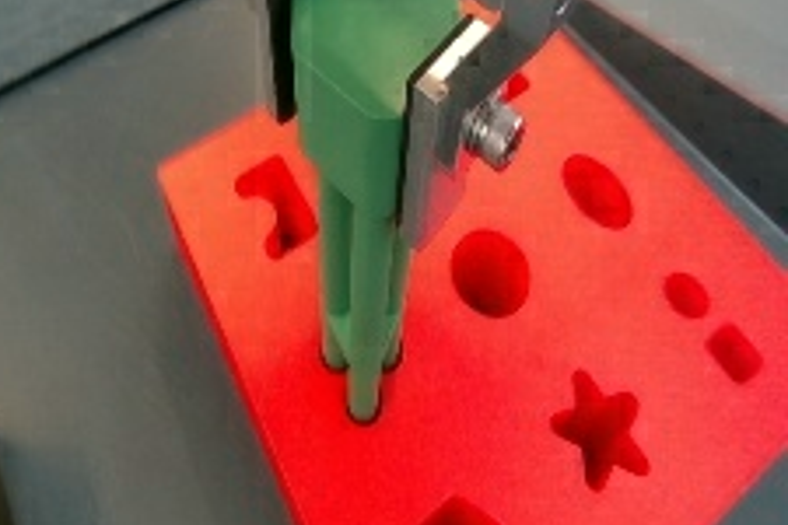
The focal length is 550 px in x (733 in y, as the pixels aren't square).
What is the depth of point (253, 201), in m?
0.259
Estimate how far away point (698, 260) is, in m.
0.246
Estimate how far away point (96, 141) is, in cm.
34.1
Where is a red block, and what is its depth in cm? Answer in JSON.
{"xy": [590, 379], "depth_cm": 22.2}
